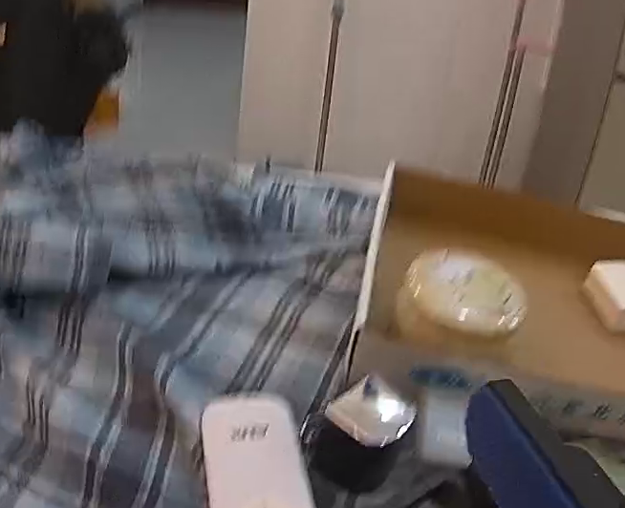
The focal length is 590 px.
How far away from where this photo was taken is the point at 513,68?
4.693 feet

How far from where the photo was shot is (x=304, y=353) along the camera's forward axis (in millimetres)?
316

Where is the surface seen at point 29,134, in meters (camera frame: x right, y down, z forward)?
(-0.214, -0.091, 0.404)

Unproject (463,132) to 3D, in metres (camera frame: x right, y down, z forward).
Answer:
(0.479, -0.370, 1.766)

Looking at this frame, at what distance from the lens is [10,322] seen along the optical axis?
0.939 feet

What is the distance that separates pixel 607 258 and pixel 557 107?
1316mm

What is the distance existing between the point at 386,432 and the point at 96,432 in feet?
0.407

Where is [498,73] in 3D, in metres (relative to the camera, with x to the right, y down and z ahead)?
(0.574, -0.531, 1.656)

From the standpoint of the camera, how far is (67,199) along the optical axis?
36.0 cm

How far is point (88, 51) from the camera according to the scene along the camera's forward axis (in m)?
1.303

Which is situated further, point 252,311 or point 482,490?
point 252,311

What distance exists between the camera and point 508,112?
149.4cm

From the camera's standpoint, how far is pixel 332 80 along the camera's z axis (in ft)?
5.622

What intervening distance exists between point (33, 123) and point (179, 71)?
5.571ft

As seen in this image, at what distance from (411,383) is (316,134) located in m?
1.594

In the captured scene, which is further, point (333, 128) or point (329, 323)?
point (333, 128)

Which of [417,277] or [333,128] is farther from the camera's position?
[333,128]

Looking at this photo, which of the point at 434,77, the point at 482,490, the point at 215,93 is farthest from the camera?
the point at 215,93

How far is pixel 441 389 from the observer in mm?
278

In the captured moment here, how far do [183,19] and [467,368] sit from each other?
4119 millimetres

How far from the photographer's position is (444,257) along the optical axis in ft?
1.056

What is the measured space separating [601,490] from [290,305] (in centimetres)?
27.9

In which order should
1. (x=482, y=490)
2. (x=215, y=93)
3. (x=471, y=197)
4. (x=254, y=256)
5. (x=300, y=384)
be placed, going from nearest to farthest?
(x=482, y=490) → (x=300, y=384) → (x=254, y=256) → (x=471, y=197) → (x=215, y=93)
